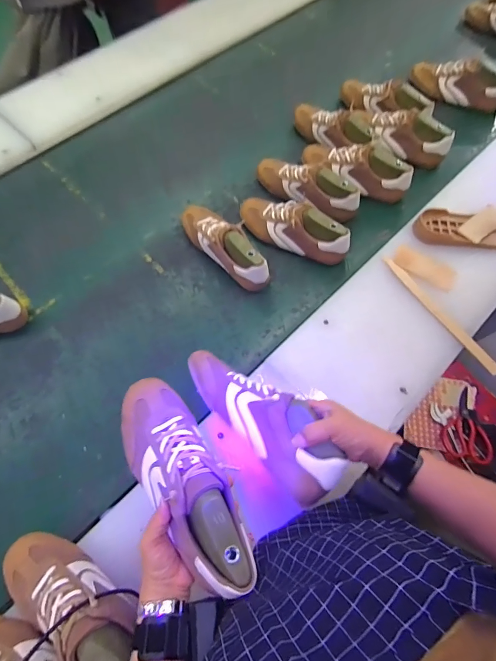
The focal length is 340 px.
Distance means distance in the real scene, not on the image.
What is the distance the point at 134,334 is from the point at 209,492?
43.2 centimetres

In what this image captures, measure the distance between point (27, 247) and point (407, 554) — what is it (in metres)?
0.933

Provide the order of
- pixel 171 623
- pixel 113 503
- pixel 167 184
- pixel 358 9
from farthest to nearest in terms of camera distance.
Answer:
pixel 358 9, pixel 167 184, pixel 113 503, pixel 171 623

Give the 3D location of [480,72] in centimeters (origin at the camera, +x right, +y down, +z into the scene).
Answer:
(67.2, -74.6, 99.4)

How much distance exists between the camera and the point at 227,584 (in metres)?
0.363

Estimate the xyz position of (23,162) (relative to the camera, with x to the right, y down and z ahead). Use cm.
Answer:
(-60.9, -45.7, 93.3)

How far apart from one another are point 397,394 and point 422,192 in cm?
57.2

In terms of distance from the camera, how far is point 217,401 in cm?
49.2

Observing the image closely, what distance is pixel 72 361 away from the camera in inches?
27.34

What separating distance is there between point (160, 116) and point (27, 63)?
1.235m

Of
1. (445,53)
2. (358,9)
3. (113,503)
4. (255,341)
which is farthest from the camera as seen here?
(358,9)

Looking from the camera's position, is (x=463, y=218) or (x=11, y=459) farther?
(x=463, y=218)

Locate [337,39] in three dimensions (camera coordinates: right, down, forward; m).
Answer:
(0.305, -0.990, 1.169)

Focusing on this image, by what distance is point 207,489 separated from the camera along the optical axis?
1.252 ft

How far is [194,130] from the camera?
42.32 inches

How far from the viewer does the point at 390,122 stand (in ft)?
3.022

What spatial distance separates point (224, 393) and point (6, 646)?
0.411 meters

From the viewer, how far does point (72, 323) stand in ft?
2.439

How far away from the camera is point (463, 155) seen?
0.996 meters

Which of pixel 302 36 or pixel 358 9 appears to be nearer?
pixel 302 36

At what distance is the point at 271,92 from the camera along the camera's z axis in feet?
3.551

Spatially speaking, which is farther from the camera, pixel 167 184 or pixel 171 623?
pixel 167 184

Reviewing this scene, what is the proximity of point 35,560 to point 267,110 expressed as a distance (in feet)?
4.117
